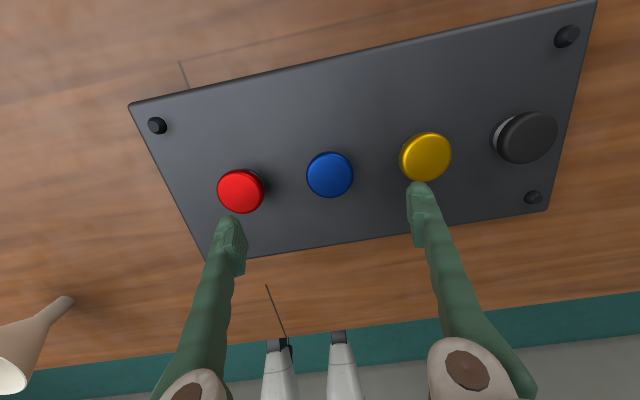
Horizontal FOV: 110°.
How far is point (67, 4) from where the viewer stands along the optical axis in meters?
0.195

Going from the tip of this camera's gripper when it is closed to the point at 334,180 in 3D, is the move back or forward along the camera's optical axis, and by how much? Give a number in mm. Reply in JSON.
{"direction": "forward", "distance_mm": 38}

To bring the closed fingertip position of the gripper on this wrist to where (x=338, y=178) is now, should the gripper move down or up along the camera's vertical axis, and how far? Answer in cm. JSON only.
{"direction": "up", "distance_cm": 3.3}

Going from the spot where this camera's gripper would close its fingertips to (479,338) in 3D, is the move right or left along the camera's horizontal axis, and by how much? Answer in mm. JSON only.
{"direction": "right", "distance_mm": 44}

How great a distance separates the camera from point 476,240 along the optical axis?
294 mm

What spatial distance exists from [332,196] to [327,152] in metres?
0.043

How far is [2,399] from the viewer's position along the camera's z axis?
1.869 meters

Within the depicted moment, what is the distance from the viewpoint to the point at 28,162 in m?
0.252

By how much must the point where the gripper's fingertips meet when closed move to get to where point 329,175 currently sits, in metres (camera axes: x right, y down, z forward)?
(0.007, -0.036, 0.036)

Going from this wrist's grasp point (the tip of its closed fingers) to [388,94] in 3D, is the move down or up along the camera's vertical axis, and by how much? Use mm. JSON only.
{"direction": "up", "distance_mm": 111}

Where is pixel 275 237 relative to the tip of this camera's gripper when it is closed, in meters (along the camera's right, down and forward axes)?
(-0.056, 0.032, 0.098)

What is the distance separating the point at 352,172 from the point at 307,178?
4.3 centimetres

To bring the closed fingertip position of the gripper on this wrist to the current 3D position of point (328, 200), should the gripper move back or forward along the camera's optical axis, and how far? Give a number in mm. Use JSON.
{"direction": "forward", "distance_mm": 78}

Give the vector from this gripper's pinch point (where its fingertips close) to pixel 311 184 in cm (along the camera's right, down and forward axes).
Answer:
(-1.0, -2.8, 4.0)

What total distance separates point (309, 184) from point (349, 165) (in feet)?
0.137

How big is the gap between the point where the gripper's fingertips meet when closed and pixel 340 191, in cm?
5.1

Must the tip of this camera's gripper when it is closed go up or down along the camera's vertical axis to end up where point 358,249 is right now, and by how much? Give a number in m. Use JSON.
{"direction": "down", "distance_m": 0.052}

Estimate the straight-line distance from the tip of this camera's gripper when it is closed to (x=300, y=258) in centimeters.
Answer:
14.8

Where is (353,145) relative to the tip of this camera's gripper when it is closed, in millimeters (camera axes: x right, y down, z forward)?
(31, -68, 53)

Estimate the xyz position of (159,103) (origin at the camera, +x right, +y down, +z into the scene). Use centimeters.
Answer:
(-15.1, -9.1, 21.3)
